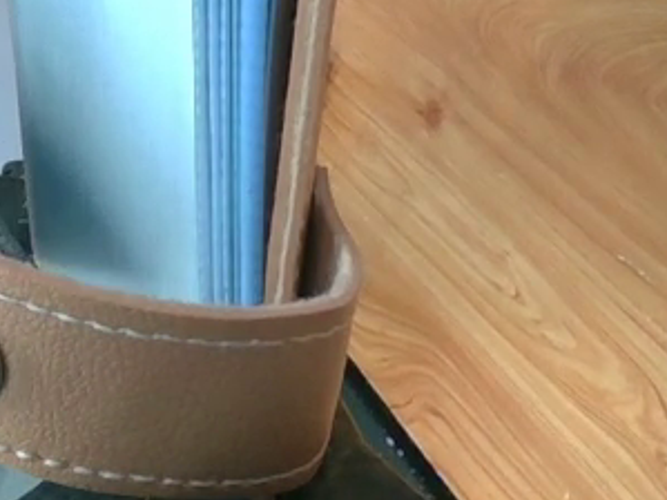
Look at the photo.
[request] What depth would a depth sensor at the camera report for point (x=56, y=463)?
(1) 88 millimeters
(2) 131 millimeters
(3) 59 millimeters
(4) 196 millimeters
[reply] (1)
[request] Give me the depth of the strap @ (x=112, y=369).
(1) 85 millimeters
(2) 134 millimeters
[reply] (1)
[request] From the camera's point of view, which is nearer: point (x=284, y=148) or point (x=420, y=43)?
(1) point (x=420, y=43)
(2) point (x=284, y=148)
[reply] (2)
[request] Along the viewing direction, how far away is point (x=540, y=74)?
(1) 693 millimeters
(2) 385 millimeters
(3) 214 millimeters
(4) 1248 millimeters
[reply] (2)
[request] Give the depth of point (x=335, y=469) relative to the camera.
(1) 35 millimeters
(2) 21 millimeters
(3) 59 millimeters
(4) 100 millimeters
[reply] (4)
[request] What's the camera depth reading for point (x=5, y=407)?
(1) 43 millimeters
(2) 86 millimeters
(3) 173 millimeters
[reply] (2)
